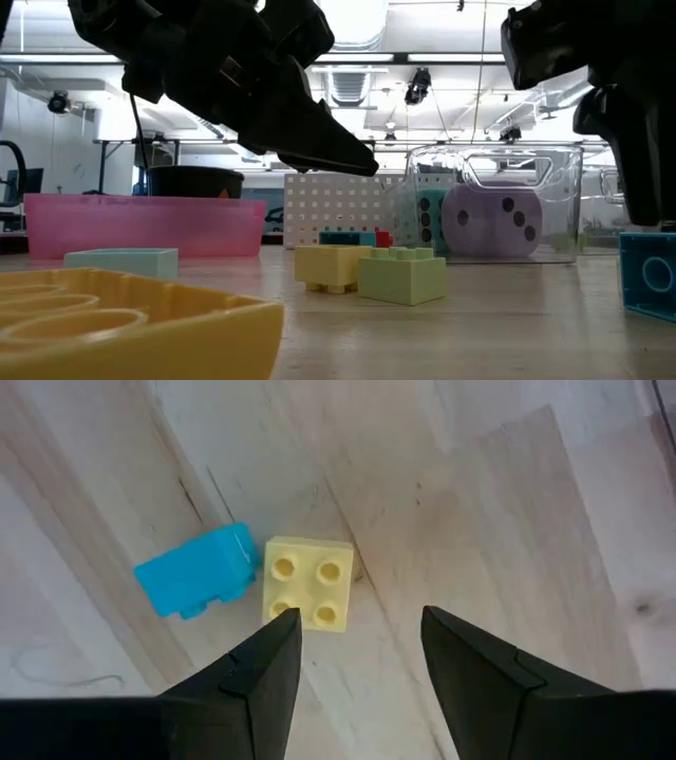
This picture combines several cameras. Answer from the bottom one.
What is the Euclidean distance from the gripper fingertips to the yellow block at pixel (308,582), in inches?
1.1
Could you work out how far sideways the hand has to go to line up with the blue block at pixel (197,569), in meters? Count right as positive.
-0.056
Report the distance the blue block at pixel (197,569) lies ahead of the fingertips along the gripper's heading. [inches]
0.4
